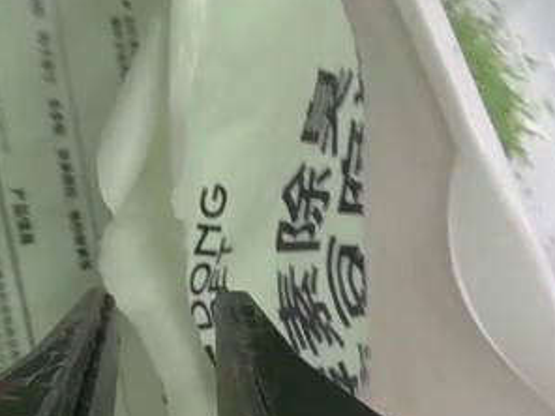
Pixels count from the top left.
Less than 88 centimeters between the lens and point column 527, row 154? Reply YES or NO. YES.
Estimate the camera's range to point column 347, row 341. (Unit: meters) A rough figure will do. It's 0.23 meters away.
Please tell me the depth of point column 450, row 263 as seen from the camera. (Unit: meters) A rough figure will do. The camera is 0.32 meters from point column 450, row 263.
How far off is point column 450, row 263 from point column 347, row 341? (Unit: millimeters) It comes to 110 millimeters.
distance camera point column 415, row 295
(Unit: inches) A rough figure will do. Estimated at 14 inches.
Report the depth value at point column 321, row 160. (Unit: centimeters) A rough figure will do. Approximately 21 centimeters.
